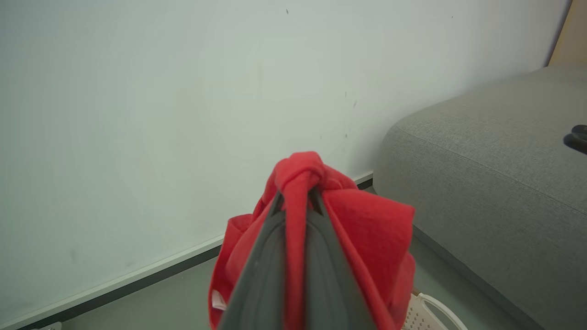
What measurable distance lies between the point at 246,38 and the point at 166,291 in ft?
2.187

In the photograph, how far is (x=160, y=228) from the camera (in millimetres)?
567

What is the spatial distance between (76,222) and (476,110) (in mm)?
968

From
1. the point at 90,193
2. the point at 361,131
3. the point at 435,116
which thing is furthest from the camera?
the point at 361,131

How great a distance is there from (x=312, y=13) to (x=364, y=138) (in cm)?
39.5

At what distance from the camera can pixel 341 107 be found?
0.636 m

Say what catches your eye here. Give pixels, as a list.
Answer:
- red fabric (367, 229)

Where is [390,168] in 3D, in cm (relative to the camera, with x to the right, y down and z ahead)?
(25.0, -2.0, 58.5)

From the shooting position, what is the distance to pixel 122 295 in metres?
0.579

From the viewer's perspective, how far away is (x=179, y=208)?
1.851 feet

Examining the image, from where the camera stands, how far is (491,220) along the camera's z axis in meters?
0.395

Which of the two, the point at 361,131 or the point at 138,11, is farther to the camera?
the point at 361,131

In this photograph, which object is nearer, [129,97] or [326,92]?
[129,97]

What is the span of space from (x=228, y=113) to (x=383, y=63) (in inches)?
18.08

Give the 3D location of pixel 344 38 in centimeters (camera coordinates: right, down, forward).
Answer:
(12.1, -34.2, 54.2)

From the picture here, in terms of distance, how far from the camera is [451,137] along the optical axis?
470mm

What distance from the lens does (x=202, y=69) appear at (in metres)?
0.445

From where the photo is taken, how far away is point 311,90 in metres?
0.571
